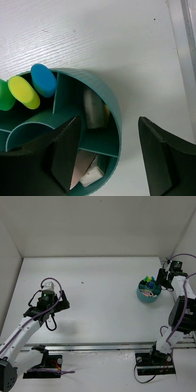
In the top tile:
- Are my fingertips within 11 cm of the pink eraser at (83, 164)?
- Yep.
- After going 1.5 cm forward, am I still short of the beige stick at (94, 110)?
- Yep.
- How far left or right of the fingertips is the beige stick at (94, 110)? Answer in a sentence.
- It's 1.7 cm left.
